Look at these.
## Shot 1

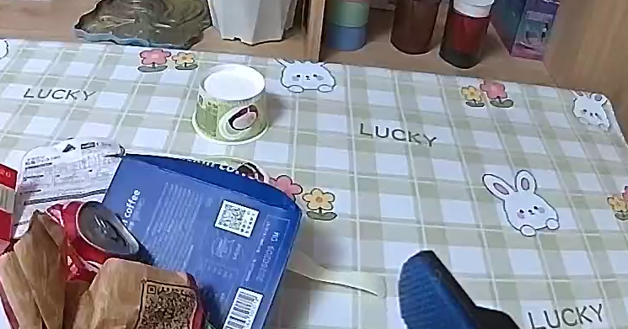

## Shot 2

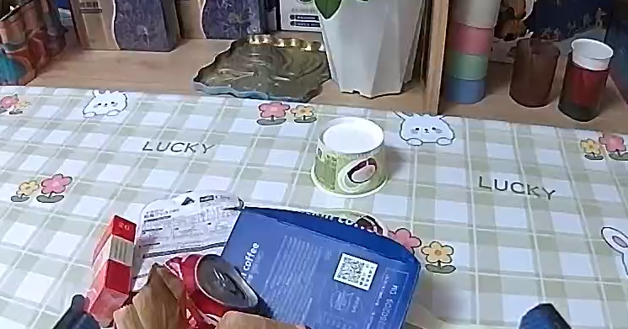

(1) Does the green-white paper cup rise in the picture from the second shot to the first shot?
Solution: Yes
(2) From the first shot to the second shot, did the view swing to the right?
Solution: No
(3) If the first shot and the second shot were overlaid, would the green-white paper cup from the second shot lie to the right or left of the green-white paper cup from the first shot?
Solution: Right
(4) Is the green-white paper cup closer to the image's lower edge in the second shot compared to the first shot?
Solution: Yes
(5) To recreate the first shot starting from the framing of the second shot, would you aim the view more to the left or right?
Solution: Right
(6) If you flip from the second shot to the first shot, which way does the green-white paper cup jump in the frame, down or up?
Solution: Up
